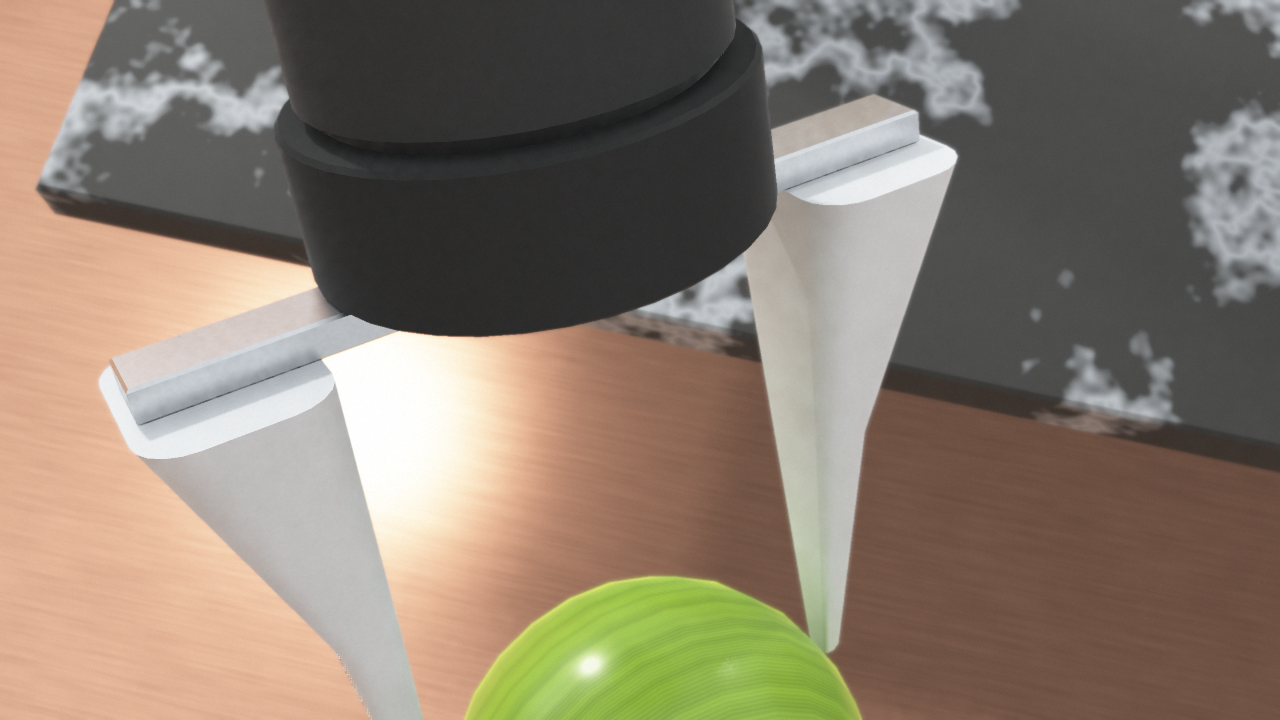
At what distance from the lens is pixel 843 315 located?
0.254 metres

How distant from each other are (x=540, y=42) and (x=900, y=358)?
0.471m

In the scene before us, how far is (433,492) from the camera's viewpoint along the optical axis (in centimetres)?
125.0

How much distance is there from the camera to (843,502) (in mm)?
280

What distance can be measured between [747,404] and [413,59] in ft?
3.586

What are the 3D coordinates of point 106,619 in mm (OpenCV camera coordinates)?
(-426, 207, 1214)

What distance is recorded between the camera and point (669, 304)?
65.3cm

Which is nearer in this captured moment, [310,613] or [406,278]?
[406,278]

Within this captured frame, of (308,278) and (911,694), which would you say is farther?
(308,278)

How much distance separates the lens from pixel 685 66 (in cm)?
20.3

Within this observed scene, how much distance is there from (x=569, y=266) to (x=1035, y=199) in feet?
1.660

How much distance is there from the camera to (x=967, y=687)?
1.189 metres

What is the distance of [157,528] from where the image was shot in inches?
48.85

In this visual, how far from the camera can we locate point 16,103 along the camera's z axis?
54.60 inches

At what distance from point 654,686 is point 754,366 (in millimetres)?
1033

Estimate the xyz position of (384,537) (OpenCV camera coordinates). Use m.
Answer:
(-0.208, 0.144, 1.236)

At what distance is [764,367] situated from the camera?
0.919ft

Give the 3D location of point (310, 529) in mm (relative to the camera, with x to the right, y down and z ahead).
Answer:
(-48, 25, 220)

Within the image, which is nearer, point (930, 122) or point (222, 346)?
point (222, 346)

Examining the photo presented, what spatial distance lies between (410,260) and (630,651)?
3.69 inches

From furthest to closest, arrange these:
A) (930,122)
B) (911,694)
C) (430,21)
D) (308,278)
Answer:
(308,278), (911,694), (930,122), (430,21)

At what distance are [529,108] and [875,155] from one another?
0.082 metres

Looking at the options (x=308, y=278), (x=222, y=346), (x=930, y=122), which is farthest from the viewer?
(x=308, y=278)
